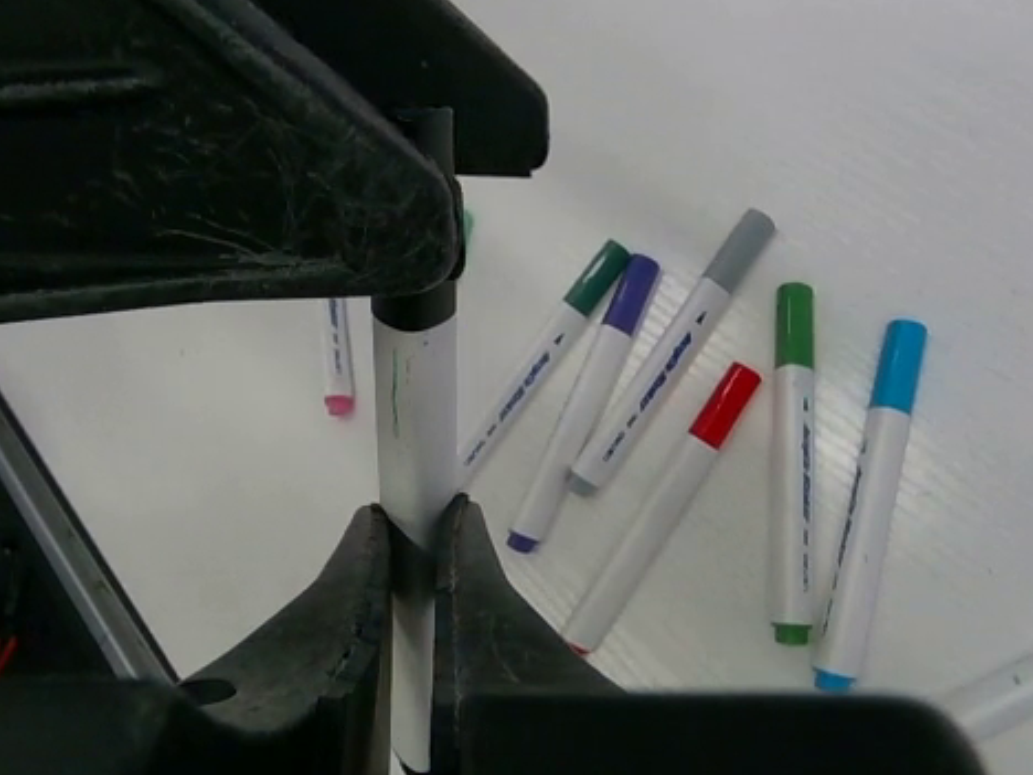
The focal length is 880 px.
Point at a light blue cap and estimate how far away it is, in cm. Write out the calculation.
Pixel: (903, 347)
Edge pixels: (891, 407), (908, 320)
Size in pixels = sqrt((908 - 891)^2 + (407 - 320)^2) = 89 px
Real size ≈ 2.9 cm
Depth = focal length * real size / size in pixels = 880 * 2.9 / 89 = 28.7 cm
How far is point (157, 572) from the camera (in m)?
0.425
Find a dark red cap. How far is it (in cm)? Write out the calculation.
Pixel: (738, 387)
Edge pixels: (704, 439), (747, 370)
Size in pixels = sqrt((747 - 704)^2 + (439 - 370)^2) = 81 px
Real size ≈ 2.8 cm
Depth = focal length * real size / size in pixels = 880 * 2.8 / 81 = 30.4 cm
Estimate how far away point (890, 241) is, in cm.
29.3
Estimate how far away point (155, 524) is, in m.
0.433
